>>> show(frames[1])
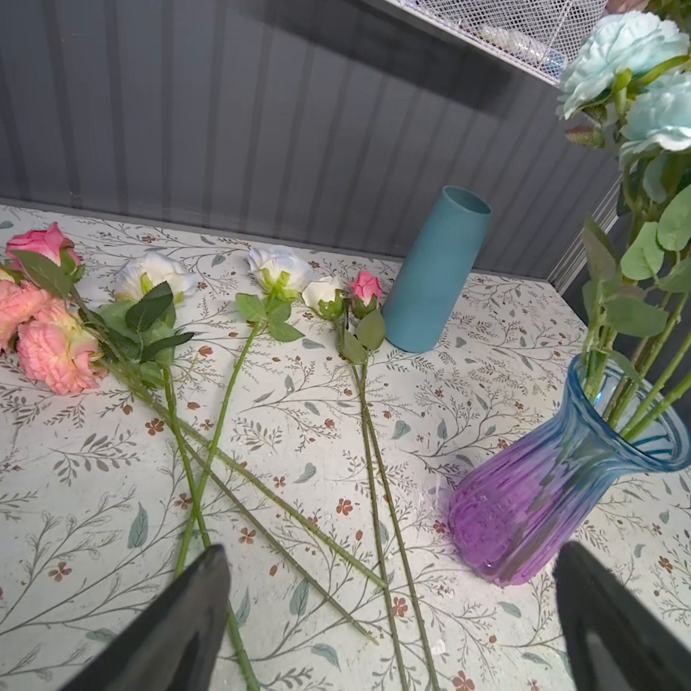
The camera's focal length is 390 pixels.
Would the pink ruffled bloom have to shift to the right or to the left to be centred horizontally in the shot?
right
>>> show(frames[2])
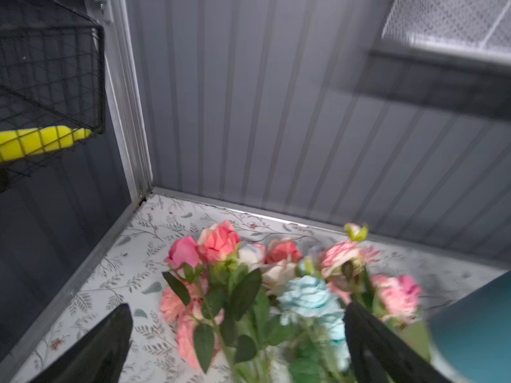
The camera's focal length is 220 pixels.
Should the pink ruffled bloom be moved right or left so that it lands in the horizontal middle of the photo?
left
